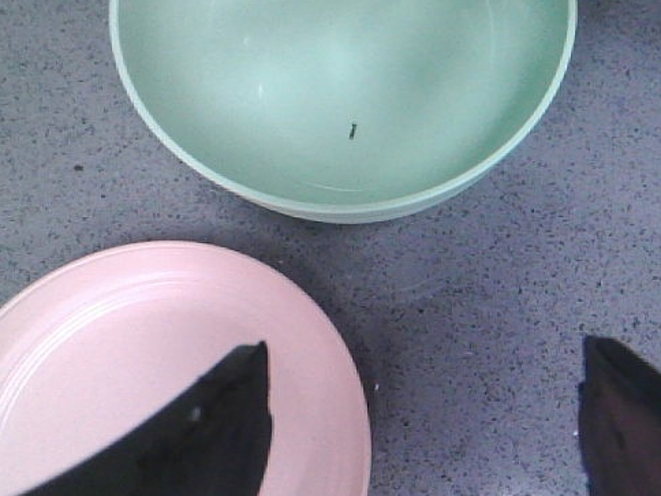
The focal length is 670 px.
**Question:** Does the pink plate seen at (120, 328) appear on the left or right relative to the tool tip?
**Answer:** Left

**Question:** Does the green bowl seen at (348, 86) appear on the left or right relative to the tool tip?
**Answer:** Left

**Question:** how about the green bowl, up or down from the gripper's centerline in the gripper cam?
**Answer:** Up

**Question:** How much approach distance remains between the fingertips and the pink plate?
**Answer:** ~0.192 metres

**Question:** With 0.5 metres more along my pointing direction, would I still be short of the green bowl? (Y/N)
**Answer:** N

